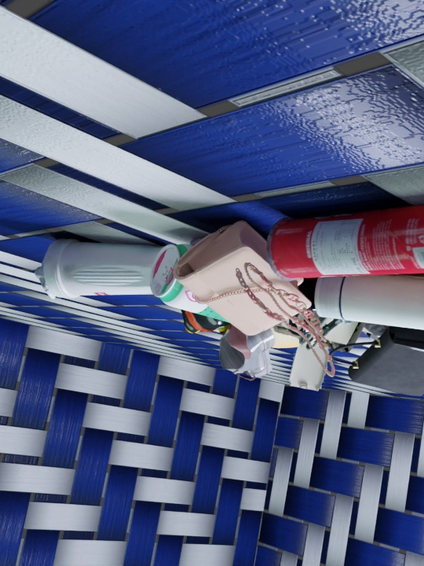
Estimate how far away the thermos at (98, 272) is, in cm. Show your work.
Edges: (36, 270), (151, 278)
Real size across the line of sight ≈ 18.0 cm
Size in pixels = √((151 − 36)² + (278 − 270)²) = 115 px
Focal length ≈ 720 px
Depth = focal length × real size / size in pixels = 720 × 18.0 / 115 = 112.7 cm
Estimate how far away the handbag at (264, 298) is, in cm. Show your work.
Edges: (201, 239), (334, 373)
Real size across the line of sight ≈ 23.1 cm
Size in pixels = √((334 − 201)² + (373 − 239)²) = 189 px
Depth = focal length × real size / size in pixels = 720 × 23.1 / 189 = 88.0 cm
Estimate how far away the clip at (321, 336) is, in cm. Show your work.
Edges: (302, 321), (343, 321)
Real size across the line of sight ≈ 6.5 cm
Size in pixels = 343 − 302 = 41 px
Depth = focal length × real size / size in pixels = 720 × 6.5 / 41 = 114.1 cm
